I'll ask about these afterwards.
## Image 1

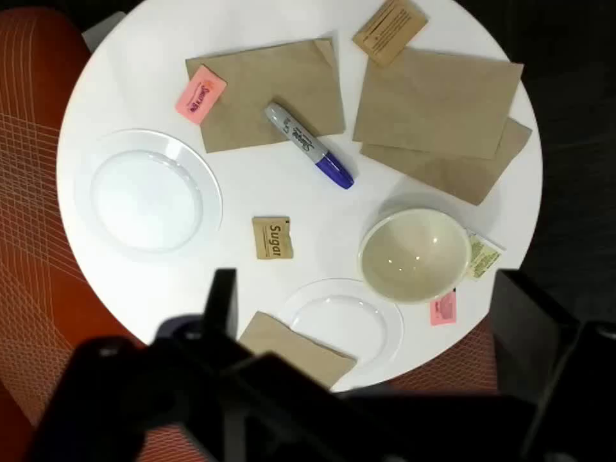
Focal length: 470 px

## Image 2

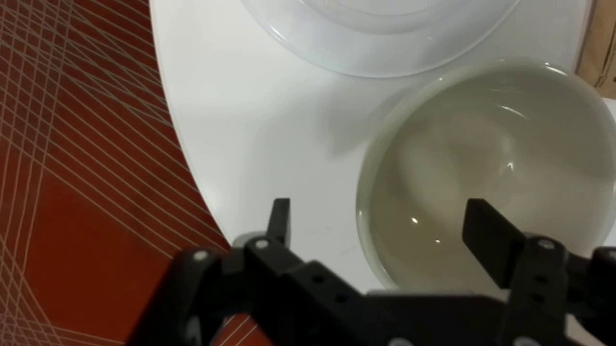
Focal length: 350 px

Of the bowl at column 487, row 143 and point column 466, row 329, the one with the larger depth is the bowl at column 487, row 143.
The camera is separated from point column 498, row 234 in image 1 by 63.2 centimetres.
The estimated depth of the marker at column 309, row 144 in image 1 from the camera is 54.4 centimetres.
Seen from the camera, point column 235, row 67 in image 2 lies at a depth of 20.9 centimetres.
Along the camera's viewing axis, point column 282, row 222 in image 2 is 13.3 centimetres out.
